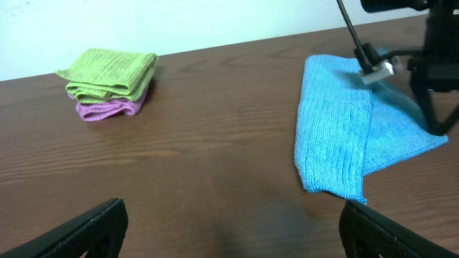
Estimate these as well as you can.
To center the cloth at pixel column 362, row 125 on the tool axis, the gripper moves 179 mm right and 63 mm down.
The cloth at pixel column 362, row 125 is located 288 mm from the end effector's fingertips.
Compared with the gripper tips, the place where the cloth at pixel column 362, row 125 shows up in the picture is higher.
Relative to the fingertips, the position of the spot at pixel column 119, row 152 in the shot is higher.
